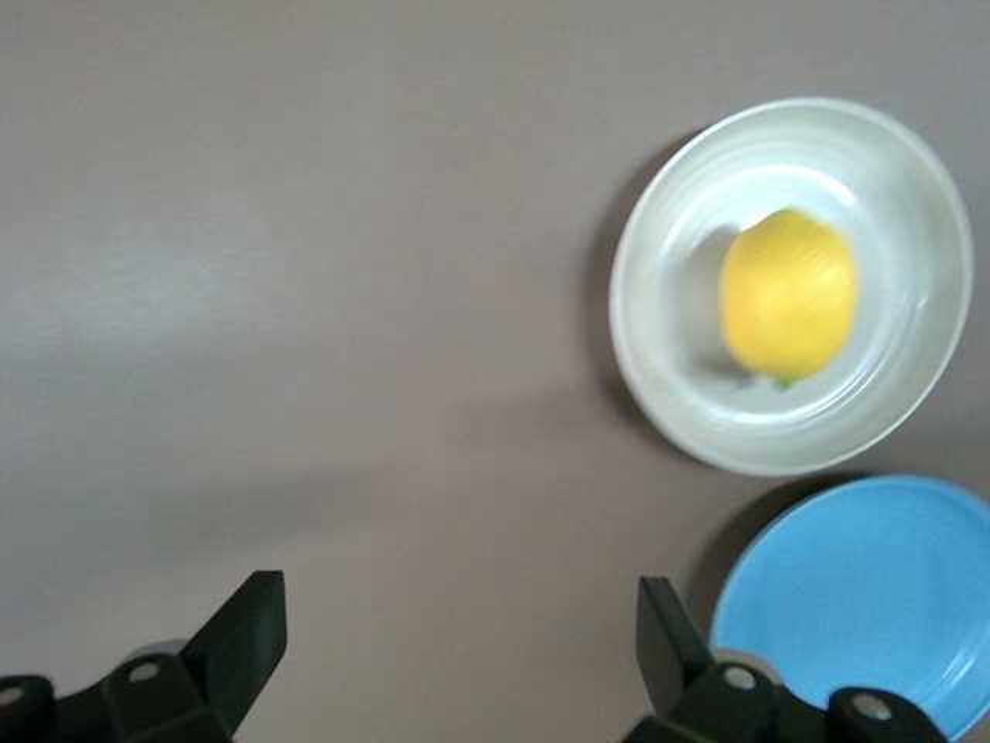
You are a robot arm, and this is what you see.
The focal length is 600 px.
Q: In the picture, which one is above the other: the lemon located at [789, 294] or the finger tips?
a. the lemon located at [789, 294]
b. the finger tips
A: a. the lemon located at [789, 294]
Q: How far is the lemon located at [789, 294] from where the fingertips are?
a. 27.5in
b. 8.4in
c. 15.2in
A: b. 8.4in
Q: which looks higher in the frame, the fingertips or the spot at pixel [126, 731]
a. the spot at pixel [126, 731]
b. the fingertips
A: b. the fingertips
